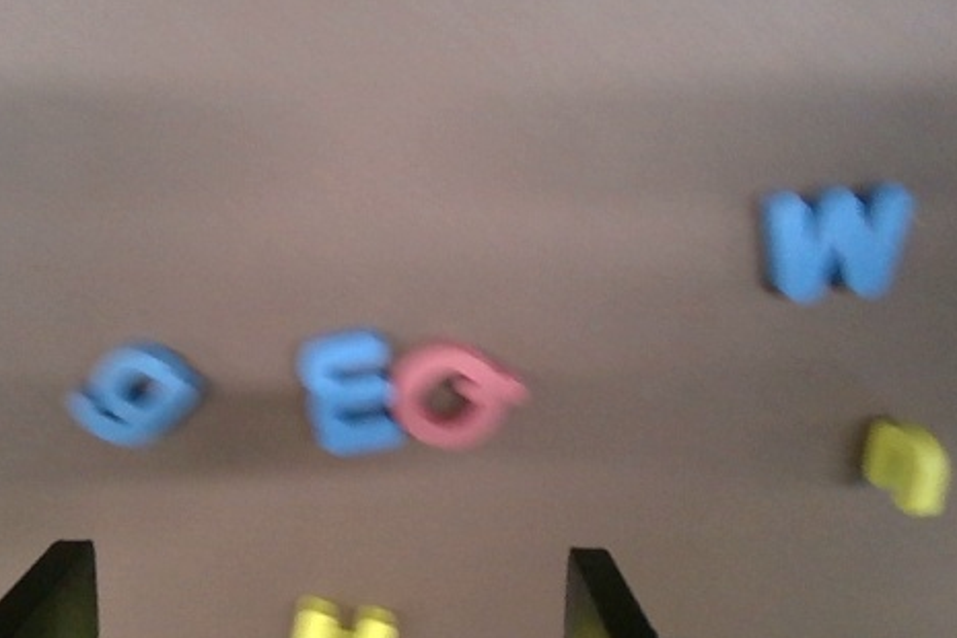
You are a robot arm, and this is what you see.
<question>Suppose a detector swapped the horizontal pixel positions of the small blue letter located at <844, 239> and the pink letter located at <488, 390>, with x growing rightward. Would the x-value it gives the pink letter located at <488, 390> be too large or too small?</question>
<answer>Too large.</answer>
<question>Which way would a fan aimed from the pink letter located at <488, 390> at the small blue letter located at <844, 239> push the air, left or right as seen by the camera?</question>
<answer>Right.</answer>
